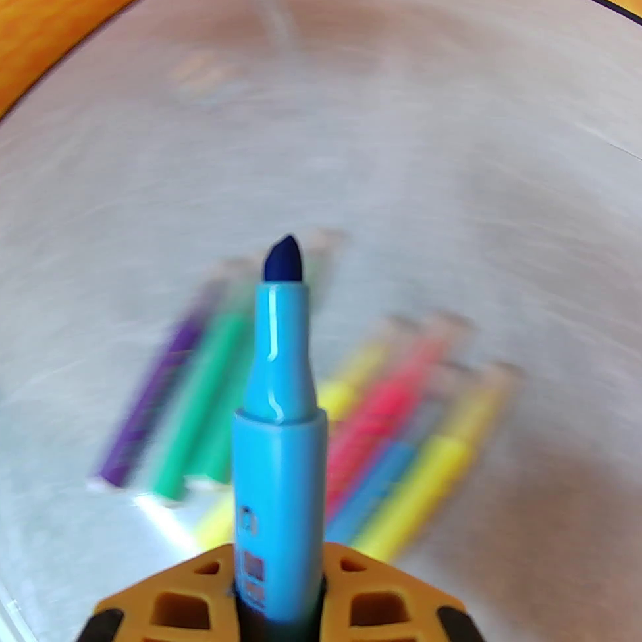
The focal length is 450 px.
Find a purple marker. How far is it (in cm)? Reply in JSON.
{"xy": [142, 421], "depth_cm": 20.8}
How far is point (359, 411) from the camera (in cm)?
17.7
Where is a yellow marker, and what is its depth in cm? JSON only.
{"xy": [450, 451], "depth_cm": 16.1}
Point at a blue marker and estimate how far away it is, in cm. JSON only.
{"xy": [280, 430], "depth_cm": 6.0}
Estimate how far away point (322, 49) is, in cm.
29.2
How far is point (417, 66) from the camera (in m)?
0.256
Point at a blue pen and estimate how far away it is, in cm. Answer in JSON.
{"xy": [394, 457], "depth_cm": 16.6}
